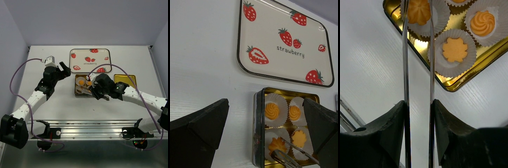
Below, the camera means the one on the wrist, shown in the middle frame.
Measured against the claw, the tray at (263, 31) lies left.
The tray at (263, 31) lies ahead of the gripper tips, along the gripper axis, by 11.5in.
